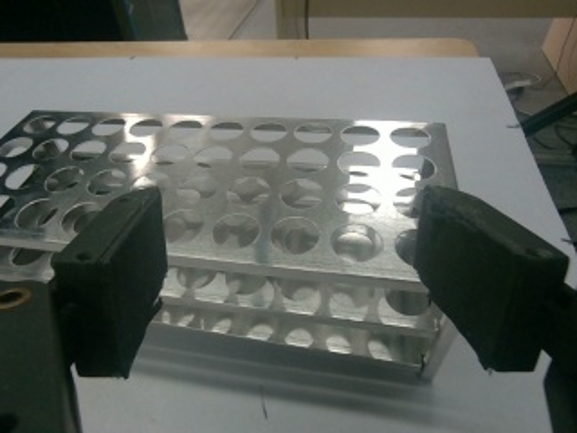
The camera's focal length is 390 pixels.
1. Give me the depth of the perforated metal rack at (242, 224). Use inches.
roughly 6.2in
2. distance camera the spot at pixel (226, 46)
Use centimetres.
roughly 52.1cm
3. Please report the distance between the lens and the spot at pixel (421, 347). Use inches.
roughly 6.9in
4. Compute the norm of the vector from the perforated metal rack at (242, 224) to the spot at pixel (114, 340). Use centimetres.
roughly 9.2cm
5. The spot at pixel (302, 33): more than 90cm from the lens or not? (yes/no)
yes
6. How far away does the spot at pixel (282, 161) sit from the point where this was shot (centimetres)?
roughly 18.4cm
